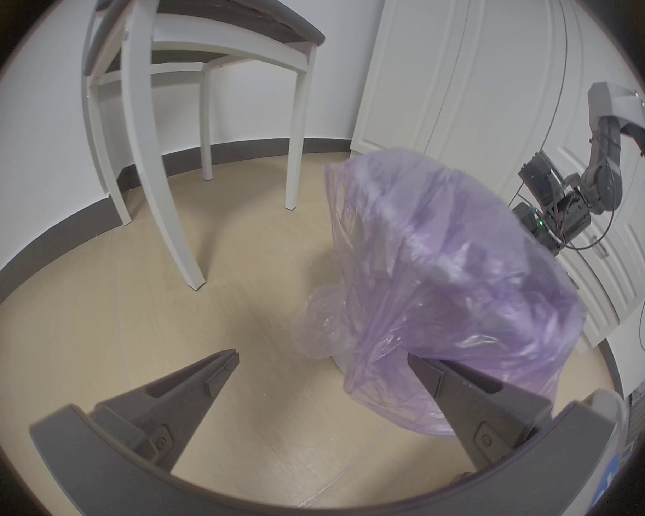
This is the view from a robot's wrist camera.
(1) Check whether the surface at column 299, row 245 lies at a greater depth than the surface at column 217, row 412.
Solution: Yes
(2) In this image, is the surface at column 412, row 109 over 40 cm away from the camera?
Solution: Yes
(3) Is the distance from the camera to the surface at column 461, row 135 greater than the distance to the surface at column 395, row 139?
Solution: No
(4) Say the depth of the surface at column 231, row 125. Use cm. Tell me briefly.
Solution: The camera is separated from the surface at column 231, row 125 by 62.9 cm.
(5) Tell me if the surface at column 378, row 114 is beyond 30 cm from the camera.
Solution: Yes
